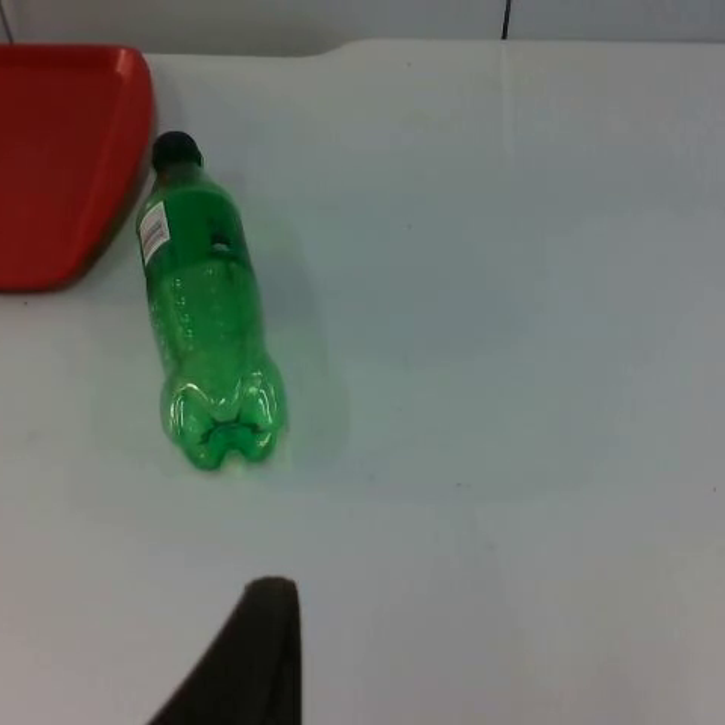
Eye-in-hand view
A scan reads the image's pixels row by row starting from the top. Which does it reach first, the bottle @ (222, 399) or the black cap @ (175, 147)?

the black cap

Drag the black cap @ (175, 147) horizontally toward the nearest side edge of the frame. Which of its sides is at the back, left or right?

right

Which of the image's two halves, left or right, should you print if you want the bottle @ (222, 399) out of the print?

right

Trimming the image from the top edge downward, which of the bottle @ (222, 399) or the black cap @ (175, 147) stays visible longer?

the bottle

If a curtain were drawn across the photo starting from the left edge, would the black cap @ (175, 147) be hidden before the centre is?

yes

